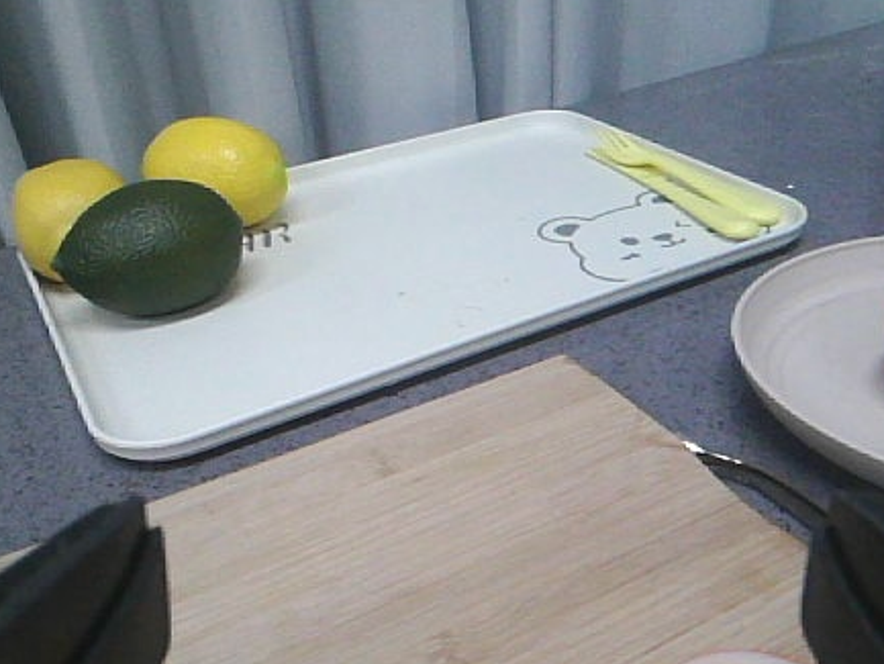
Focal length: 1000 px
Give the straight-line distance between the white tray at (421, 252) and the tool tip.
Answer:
0.439 metres
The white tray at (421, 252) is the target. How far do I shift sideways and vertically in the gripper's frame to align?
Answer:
0.027 metres left / 0.079 metres down
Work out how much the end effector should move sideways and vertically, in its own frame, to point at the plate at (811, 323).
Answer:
0.151 metres right / 0.082 metres down
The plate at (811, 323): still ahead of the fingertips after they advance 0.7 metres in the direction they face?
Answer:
No
